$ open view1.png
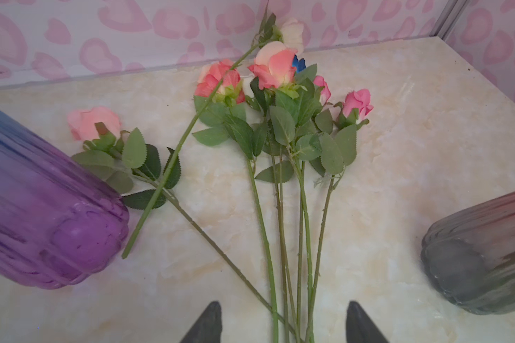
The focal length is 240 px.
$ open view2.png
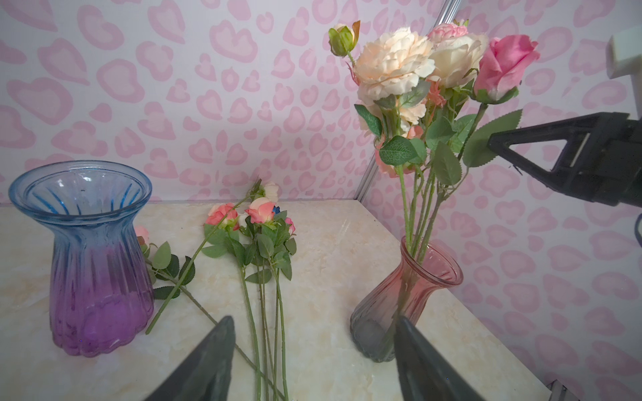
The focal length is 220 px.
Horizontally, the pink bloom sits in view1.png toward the left.
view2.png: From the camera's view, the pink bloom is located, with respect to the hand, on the right.
